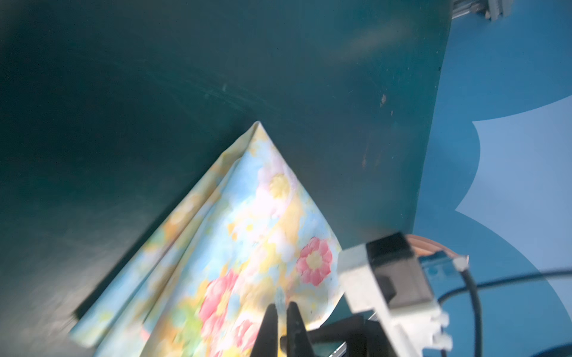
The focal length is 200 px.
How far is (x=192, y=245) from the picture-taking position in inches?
5.74

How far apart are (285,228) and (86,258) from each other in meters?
0.144

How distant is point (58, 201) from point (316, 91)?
0.747 feet

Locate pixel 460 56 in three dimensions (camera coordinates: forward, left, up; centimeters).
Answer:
(46.7, -41.4, 27.8)

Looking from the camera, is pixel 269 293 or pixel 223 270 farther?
pixel 269 293

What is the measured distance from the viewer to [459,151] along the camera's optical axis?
49.0cm

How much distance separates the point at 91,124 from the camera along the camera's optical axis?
4.55 inches

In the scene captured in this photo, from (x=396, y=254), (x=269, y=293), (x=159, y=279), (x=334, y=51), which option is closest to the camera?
(x=396, y=254)

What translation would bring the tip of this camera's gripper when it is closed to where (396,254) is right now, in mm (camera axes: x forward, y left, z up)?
(15, -62, 13)

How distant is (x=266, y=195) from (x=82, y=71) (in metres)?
0.132

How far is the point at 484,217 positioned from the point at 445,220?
7.4 centimetres

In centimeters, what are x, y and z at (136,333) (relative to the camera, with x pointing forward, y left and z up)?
(14.2, 10.5, -10.1)

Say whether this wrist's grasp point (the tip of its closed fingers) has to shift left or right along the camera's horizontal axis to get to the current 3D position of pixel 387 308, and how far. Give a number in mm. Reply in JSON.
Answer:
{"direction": "right", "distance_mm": 56}

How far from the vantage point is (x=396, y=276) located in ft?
0.358

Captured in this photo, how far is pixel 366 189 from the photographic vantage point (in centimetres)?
34.3

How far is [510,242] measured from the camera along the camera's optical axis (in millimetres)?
454

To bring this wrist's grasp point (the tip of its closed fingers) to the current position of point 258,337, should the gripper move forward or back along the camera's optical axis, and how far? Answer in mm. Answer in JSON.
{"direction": "back", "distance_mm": 20}

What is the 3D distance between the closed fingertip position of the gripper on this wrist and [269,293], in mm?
121

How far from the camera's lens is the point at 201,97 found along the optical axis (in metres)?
0.151

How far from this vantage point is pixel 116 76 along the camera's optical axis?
0.119 meters

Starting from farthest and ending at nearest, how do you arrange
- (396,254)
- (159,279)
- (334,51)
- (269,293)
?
(334,51) → (269,293) → (159,279) → (396,254)

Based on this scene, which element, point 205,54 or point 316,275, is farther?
point 316,275

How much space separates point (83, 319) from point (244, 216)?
0.116 meters

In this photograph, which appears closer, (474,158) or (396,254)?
(396,254)

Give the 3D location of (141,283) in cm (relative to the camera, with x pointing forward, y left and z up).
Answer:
(14.2, 10.1, -6.7)

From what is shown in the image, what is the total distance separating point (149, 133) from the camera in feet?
0.440
